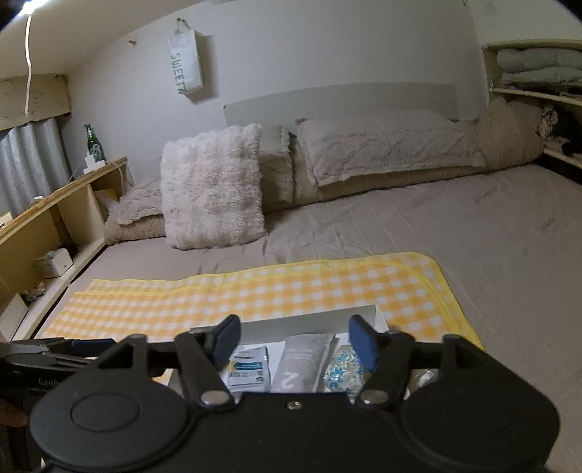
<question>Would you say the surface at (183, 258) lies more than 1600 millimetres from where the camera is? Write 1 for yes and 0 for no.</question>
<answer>0</answer>
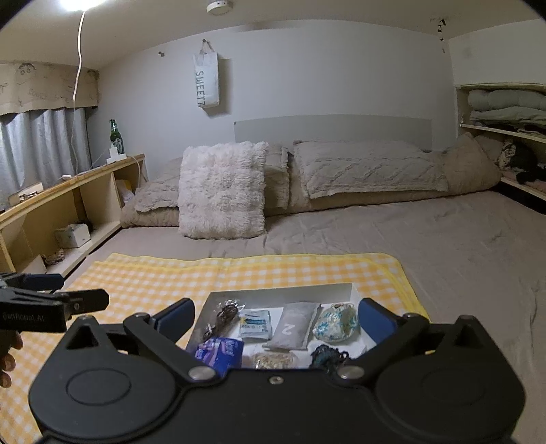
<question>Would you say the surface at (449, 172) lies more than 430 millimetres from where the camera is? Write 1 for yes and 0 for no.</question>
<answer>1</answer>
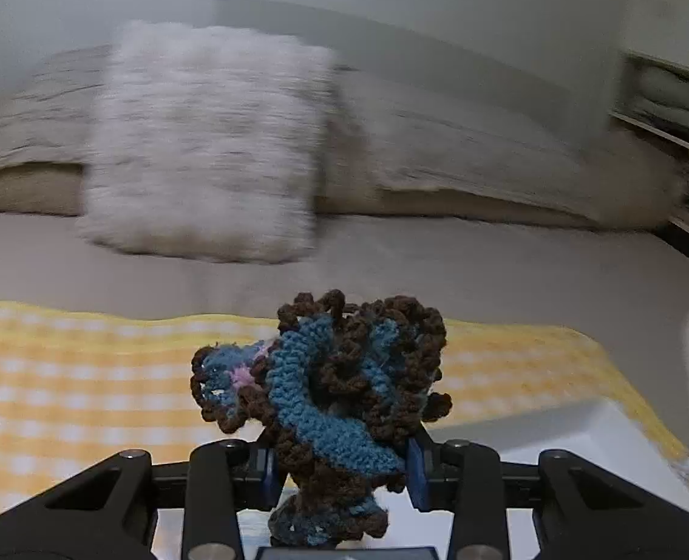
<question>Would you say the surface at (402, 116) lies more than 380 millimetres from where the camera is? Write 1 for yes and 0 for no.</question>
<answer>1</answer>
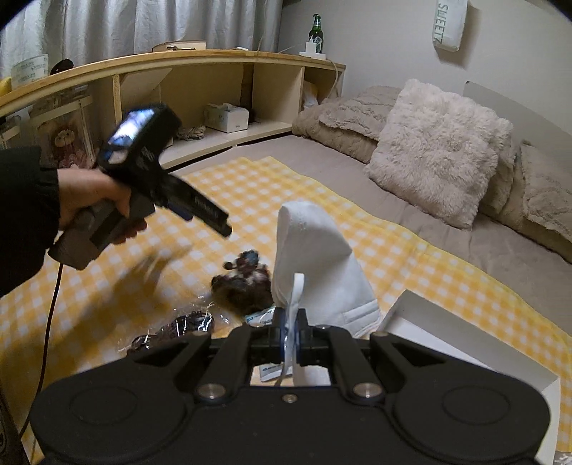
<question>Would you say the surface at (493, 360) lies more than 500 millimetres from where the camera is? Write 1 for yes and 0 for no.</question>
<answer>0</answer>
